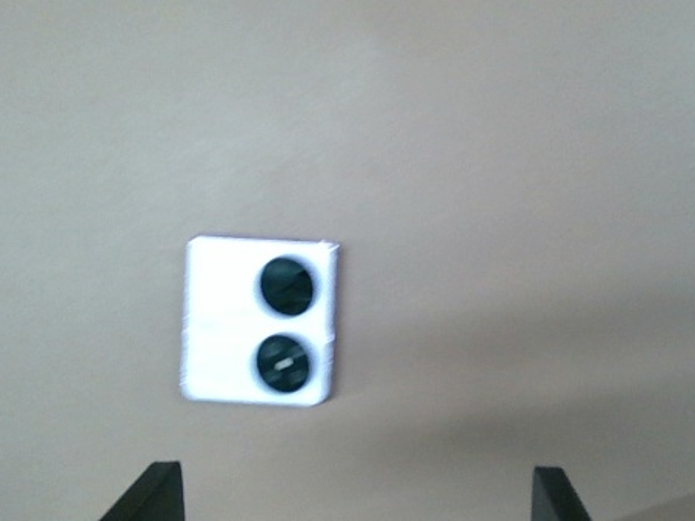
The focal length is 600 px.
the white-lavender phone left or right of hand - left
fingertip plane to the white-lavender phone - 15.0 cm
